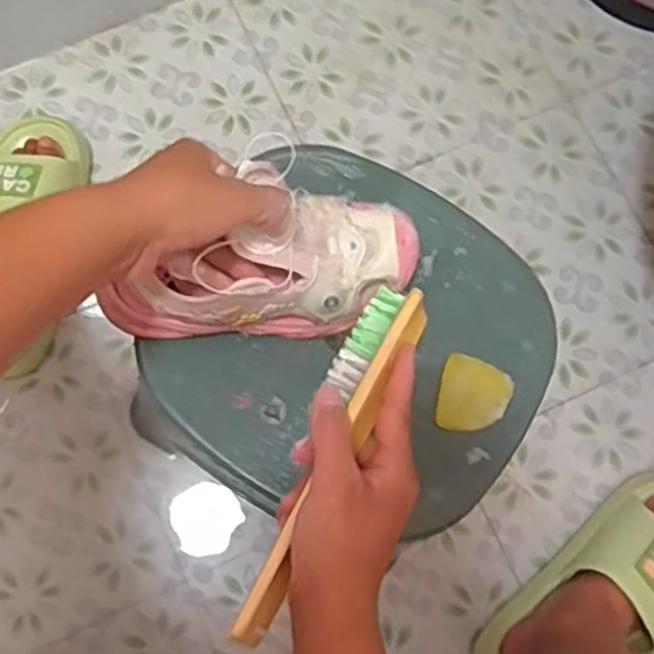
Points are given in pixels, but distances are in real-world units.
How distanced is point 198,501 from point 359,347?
1.291ft

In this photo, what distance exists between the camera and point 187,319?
0.456 meters

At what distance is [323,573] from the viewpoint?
0.358 meters

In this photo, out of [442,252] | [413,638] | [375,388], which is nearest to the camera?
[375,388]

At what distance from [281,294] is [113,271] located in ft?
0.410

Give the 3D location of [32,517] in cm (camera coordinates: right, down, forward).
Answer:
(-30.0, 19.4, 73.5)

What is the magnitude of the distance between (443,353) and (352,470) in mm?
166

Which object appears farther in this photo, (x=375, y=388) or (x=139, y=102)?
(x=139, y=102)

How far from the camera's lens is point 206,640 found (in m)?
0.731

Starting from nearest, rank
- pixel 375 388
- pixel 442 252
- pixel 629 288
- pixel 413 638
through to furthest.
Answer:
1. pixel 375 388
2. pixel 442 252
3. pixel 413 638
4. pixel 629 288

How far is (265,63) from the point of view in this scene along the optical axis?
858 millimetres

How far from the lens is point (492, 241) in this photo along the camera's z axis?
20.84 inches

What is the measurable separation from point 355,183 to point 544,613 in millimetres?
443

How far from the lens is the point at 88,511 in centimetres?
74.6

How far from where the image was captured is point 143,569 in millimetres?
739

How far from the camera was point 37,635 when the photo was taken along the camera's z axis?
71.8cm

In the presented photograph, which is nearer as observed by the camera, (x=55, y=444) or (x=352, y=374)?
(x=352, y=374)

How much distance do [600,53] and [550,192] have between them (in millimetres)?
193

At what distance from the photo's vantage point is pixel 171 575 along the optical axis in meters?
0.737

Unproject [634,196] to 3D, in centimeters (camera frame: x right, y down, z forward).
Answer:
(34.5, -14.7, 86.3)

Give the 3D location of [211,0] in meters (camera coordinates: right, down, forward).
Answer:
(-0.137, -0.385, 0.869)

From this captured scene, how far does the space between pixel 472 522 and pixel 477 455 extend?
29.1cm

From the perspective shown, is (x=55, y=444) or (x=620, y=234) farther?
(x=620, y=234)
